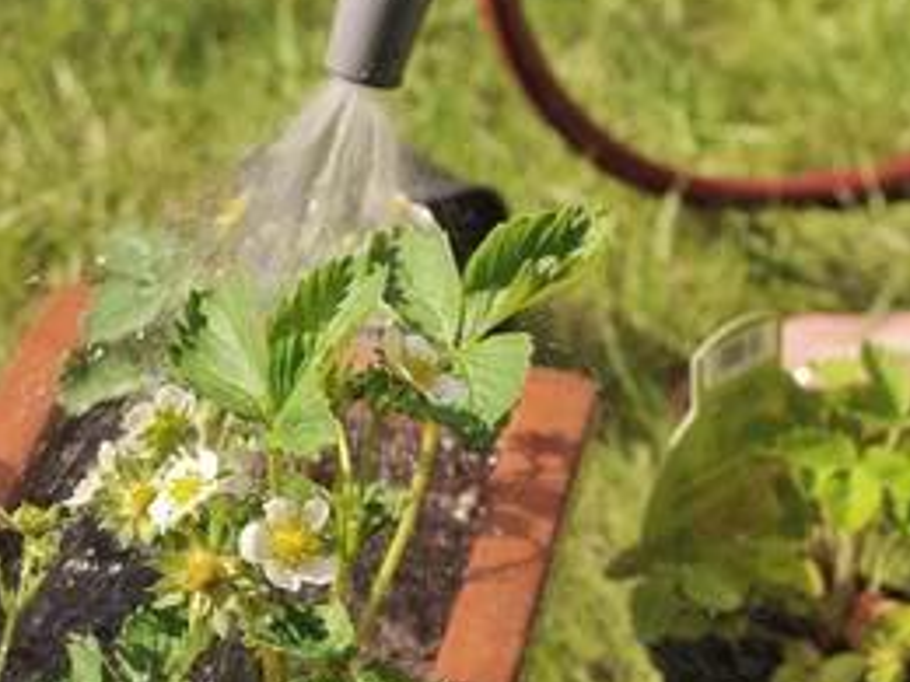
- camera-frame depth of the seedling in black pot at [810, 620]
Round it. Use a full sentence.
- The estimated depth of the seedling in black pot at [810, 620] from the camera is 123cm.
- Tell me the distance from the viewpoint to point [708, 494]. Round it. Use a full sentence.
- The z-distance from the camera to point [708, 494] is 120cm.
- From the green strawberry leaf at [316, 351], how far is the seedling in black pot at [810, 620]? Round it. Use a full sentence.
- The Euclidean distance from the green strawberry leaf at [316, 351] to the seedling in black pot at [810, 620] measures 30cm.
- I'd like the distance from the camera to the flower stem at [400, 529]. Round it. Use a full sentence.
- The range from the camera to the flower stem at [400, 529] is 107cm.
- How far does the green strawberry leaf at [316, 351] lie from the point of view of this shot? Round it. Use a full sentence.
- The green strawberry leaf at [316, 351] is at a depth of 99cm.
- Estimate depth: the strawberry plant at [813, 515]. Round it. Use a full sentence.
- By my estimate, the strawberry plant at [813, 515] is 122cm from the camera.
